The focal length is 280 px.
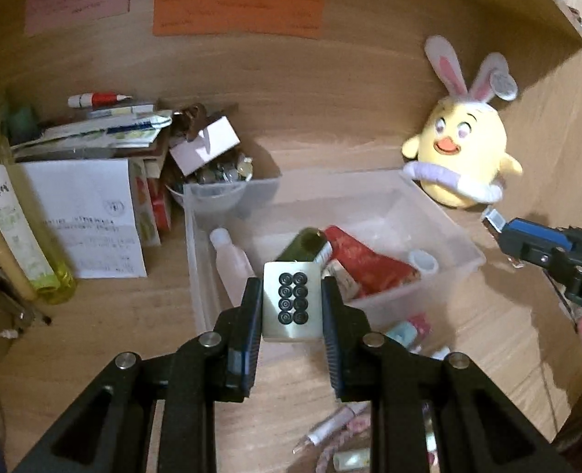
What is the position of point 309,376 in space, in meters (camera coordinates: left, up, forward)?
(-0.015, -0.116, 0.215)

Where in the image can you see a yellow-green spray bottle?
[8,203]

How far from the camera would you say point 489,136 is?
1.058 ft

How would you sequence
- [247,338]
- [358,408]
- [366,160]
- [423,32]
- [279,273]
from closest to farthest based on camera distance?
[247,338] → [279,273] → [358,408] → [423,32] → [366,160]

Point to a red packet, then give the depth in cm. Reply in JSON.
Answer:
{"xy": [367, 263], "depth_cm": 29.1}

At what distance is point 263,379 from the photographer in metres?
0.21

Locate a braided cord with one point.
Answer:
(321, 470)

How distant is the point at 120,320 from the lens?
225mm

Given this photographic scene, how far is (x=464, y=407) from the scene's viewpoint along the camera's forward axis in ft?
0.16

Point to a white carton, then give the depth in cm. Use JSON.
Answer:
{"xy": [81, 216], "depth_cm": 20.4}

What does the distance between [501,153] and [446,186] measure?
110mm

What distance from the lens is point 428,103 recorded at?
0.42 meters

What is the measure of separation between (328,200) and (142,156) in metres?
0.21

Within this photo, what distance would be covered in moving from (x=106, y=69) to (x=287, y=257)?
302mm

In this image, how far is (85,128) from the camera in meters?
0.20

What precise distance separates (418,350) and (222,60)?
0.38 metres

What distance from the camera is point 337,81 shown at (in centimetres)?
35.3

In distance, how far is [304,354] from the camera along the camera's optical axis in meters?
0.23

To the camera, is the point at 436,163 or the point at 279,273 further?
the point at 436,163

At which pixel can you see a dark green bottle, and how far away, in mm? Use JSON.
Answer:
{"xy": [305, 244], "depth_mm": 266}

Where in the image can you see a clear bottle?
(231, 253)

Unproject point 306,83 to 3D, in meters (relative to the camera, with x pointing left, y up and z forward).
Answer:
(-0.020, 0.205, 0.342)

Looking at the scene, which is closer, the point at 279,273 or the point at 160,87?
the point at 279,273
